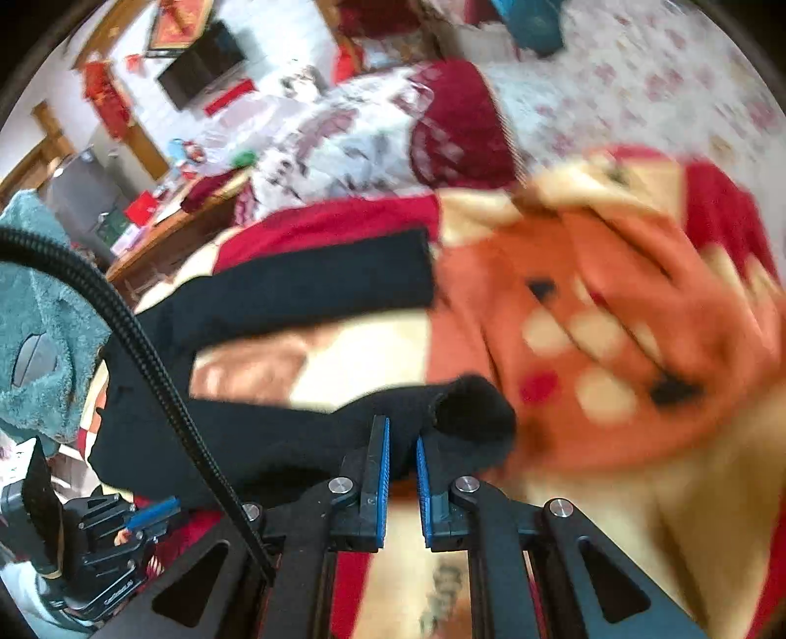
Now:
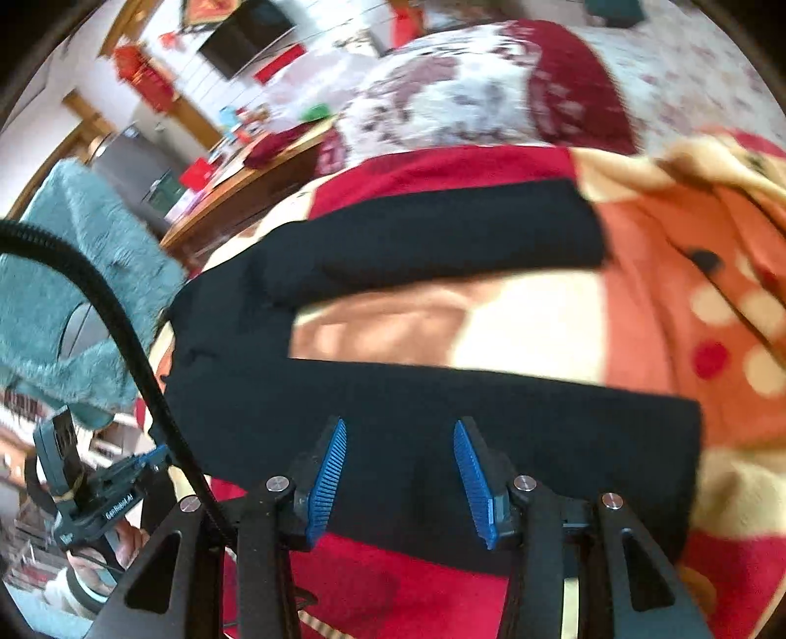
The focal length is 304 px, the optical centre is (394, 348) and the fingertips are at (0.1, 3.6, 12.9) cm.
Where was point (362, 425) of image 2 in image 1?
[227, 458]
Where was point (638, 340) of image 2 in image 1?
[458, 374]
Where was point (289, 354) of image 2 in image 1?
[188, 393]
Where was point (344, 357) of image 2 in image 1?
[221, 397]
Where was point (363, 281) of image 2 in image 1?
[243, 329]
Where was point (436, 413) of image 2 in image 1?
[276, 445]
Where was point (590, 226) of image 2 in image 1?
[425, 273]
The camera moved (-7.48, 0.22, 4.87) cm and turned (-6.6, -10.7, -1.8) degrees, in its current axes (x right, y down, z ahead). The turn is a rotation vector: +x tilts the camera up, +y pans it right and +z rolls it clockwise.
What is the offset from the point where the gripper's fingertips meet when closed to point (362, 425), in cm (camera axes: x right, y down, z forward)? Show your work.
Match in image 1: (227, 458)
Lens distortion: too large to triangulate
Depth by eye ≈ 19.0 cm
Right of the camera ≈ -2.1 cm
Down from the camera ≈ 5.0 cm
From the fingertips = (right, down, depth) − fingertips = (-2.1, 5.0, 19.0) − (0.1, 3.6, 12.9) = (-2.2, 1.4, 6.1) cm
If I closed now, would that point be between the fingertips? no
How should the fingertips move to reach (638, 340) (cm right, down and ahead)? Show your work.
Match in image 1: (458, 374)
Lens distortion: too large to triangulate
Depth by eye ≈ 15.0 cm
Right of the camera ≈ 15.9 cm
Down from the camera ≈ -0.5 cm
From the fingertips = (right, down, depth) − fingertips = (15.9, -0.5, 15.0) − (0.1, 3.6, 12.9) = (15.8, -4.1, 2.1) cm
If I closed now, would that point be between the fingertips? no
